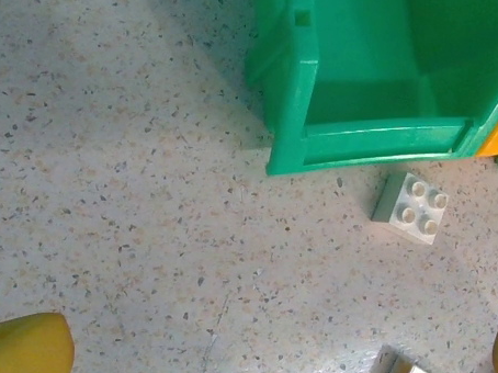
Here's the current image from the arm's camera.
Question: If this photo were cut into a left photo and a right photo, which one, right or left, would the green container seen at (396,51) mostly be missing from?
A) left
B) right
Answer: A

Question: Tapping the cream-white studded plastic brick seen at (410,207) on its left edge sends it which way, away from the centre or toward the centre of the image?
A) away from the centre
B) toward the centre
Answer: A

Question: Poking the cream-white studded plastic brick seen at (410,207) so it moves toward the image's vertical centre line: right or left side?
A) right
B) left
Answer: A

